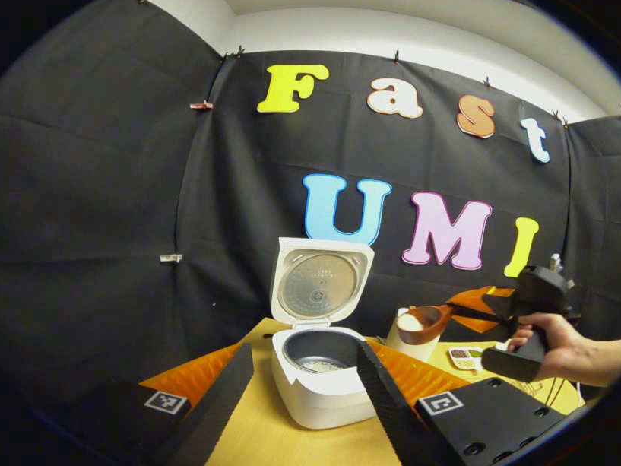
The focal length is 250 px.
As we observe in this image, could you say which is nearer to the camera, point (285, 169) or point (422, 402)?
point (422, 402)

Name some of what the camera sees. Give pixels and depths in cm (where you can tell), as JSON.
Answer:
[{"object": "yellow wooden table", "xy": [302, 458]}, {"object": "white rice cooker", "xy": [322, 390], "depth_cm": 29.7}]

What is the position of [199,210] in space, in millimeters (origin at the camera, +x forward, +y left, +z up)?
(926, 457, 108)

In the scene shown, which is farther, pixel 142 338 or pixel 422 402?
pixel 142 338

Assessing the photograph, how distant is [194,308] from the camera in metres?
0.919

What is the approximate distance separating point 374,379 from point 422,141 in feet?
3.135

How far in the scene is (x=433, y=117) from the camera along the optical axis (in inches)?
31.41

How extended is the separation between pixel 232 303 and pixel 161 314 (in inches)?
12.24

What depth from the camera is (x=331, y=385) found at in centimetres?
30.9

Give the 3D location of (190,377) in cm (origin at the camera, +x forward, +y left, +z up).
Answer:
(9.1, 6.0, -8.2)

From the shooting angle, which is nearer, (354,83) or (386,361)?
(386,361)

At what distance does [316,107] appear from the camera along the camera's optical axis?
87.4 centimetres

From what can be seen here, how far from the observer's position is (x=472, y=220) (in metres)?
0.798

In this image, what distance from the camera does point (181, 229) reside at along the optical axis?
897 mm

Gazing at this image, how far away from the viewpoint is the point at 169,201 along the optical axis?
83.8 cm

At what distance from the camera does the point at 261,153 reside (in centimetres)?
90.9

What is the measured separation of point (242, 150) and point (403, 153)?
635mm

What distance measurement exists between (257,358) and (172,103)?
107.9 cm
